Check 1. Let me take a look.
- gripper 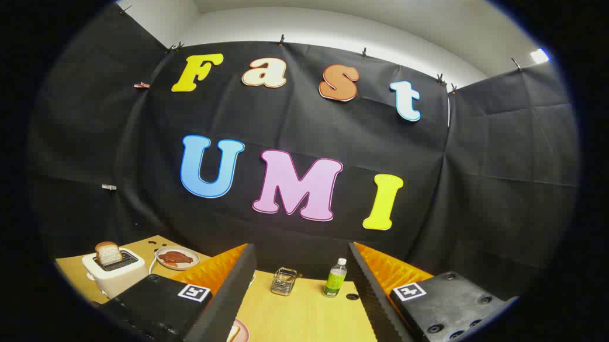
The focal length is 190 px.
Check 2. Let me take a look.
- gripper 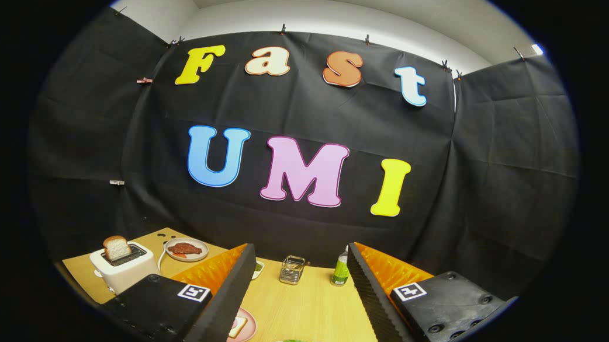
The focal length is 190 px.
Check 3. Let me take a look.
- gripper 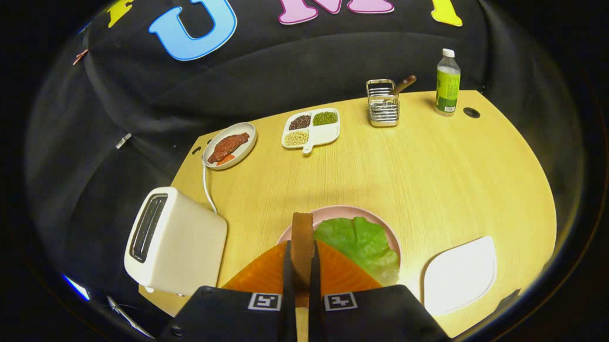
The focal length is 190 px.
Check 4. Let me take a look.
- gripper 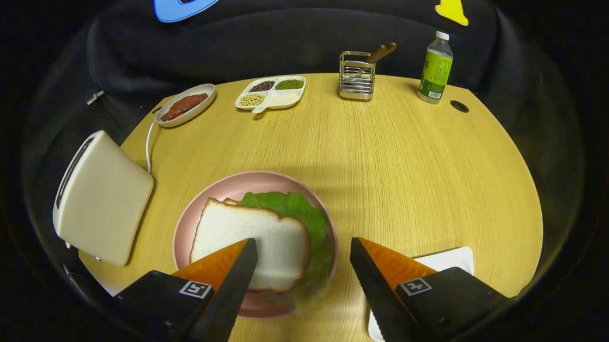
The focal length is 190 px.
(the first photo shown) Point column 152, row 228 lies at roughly 778 mm from the camera.
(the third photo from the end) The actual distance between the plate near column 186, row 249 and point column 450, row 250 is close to 1284 mm.
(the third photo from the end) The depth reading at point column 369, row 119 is 786 mm.
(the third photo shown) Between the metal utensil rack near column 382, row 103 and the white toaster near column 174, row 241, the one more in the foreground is the white toaster.
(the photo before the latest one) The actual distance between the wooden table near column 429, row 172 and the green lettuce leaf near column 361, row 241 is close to 201 mm.
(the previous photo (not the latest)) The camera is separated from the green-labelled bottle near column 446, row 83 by 306 mm.
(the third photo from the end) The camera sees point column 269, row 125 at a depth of 797 mm.
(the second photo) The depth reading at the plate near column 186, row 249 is 638 mm.
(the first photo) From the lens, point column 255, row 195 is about 789 mm away.
